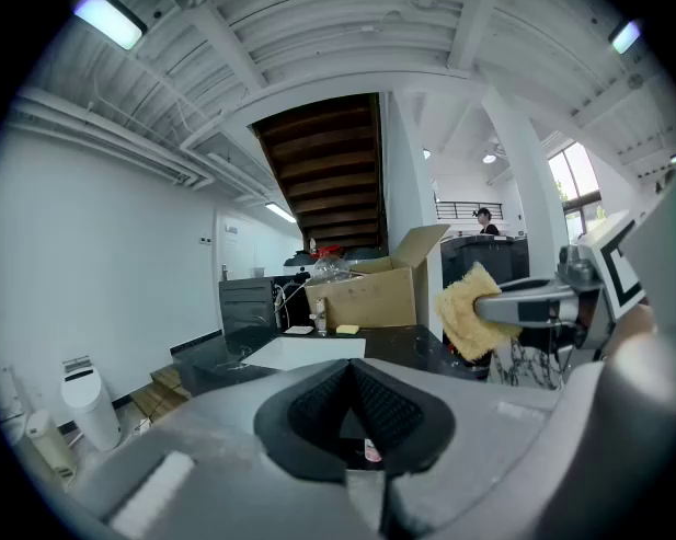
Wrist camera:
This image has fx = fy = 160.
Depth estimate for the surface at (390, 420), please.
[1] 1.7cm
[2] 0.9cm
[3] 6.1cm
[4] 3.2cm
[3]
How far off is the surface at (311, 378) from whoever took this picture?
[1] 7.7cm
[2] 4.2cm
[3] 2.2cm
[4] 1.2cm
[1]
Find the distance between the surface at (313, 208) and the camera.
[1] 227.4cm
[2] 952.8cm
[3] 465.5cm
[1]
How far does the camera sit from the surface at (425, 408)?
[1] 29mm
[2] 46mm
[2]
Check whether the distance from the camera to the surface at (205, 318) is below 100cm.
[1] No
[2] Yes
[1]
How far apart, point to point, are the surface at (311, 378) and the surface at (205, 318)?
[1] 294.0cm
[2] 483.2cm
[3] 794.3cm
[1]
